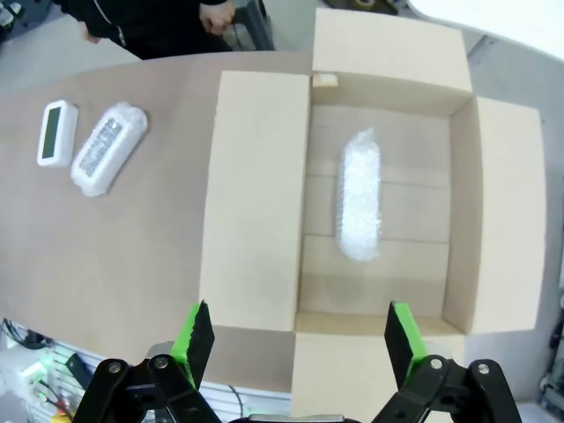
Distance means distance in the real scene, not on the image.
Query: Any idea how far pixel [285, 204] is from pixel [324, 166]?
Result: 141 mm.
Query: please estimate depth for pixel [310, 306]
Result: 499 mm.
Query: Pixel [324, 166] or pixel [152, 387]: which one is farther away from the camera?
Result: Pixel [324, 166].
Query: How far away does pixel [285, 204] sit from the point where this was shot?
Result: 401 mm.
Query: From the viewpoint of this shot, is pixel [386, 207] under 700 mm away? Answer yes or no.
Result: Yes.
